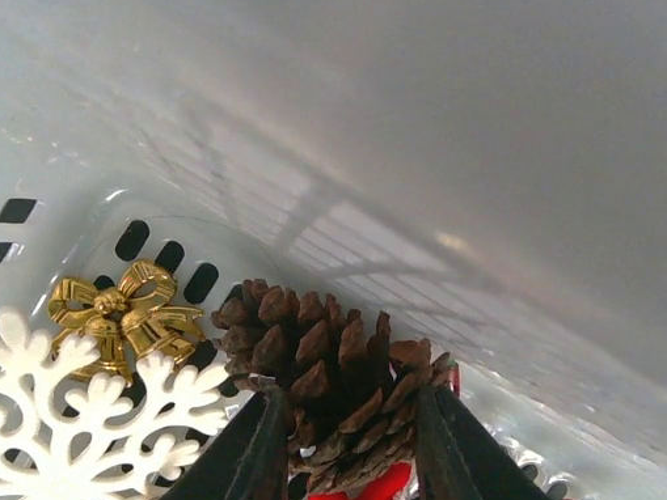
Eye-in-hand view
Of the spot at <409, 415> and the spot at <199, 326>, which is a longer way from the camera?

The spot at <199, 326>.

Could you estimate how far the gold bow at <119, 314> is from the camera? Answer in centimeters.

About 12.0 centimeters.

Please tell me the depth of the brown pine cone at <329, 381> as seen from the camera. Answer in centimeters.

About 10.1 centimeters.

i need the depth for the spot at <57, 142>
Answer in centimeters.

About 9.2 centimeters.

